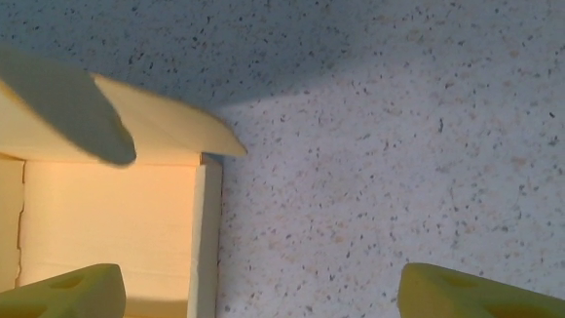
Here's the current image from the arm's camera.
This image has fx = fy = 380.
Q1. Hey, is the yellow paper box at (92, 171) within 10 inches of your fingertips right now? (yes/no)
A1. Yes

